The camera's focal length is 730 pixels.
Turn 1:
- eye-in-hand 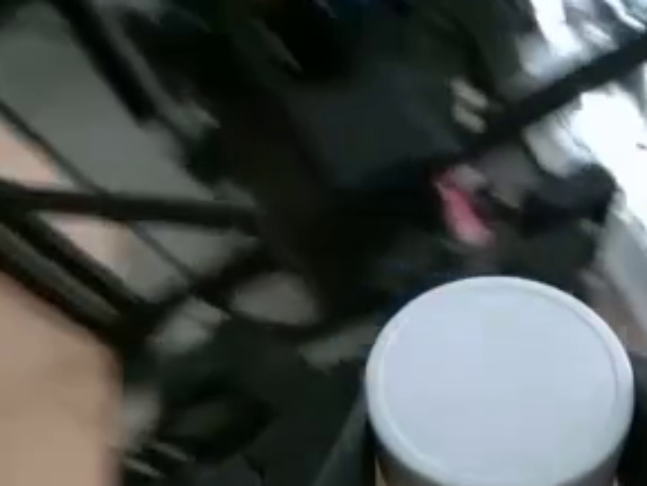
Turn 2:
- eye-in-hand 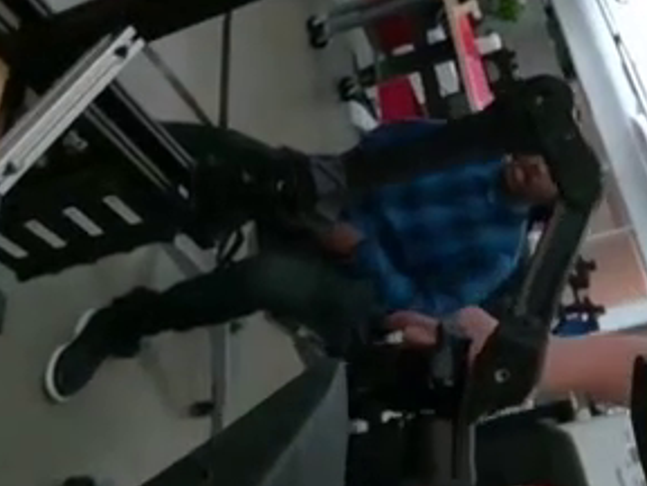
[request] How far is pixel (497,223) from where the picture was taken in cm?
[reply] 182.8
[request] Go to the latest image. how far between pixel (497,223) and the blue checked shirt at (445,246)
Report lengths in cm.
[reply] 14.5
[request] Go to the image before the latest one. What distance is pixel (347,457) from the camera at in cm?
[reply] 7.9
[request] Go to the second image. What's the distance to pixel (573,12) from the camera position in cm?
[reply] 472.4
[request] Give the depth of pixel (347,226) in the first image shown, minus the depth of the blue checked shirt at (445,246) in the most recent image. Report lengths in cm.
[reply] -158.8
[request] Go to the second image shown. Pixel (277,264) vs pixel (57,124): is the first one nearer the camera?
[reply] No.
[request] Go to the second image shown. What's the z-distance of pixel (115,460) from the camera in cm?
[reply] 187.6
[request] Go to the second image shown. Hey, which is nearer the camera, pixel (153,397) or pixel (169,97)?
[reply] pixel (153,397)
